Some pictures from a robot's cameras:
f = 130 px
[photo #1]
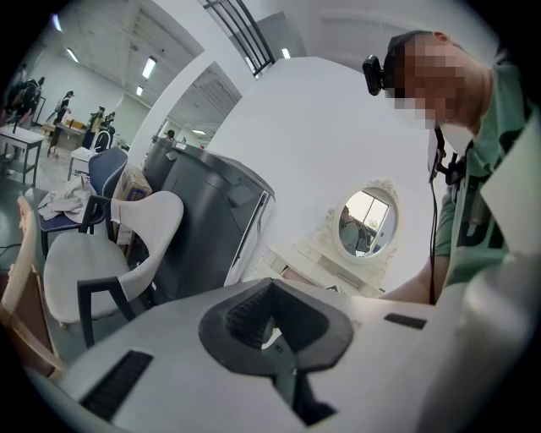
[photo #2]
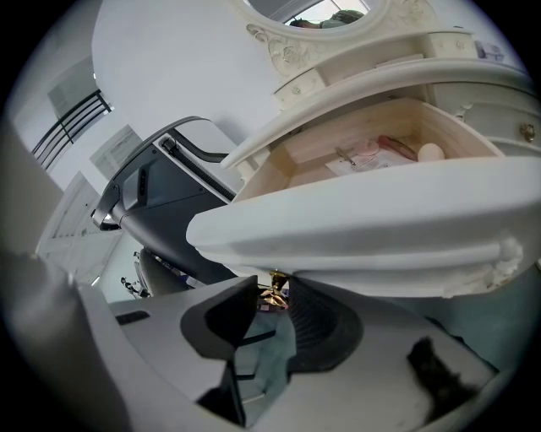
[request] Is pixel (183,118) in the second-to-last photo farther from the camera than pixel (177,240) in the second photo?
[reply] yes
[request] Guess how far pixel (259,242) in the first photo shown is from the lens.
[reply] 1.21 m
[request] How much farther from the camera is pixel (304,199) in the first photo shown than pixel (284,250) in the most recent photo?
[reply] 1.00 m
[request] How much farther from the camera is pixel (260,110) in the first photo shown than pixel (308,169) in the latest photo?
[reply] 1.22 m
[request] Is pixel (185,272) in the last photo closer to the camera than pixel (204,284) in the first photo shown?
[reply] yes
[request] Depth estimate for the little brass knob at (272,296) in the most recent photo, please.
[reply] 0.10 m
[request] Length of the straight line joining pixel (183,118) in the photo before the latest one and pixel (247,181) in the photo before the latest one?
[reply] 6.28 m
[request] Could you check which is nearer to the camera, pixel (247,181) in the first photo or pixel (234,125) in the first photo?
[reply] pixel (247,181) in the first photo
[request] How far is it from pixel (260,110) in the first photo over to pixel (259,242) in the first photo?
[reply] 1.78 m
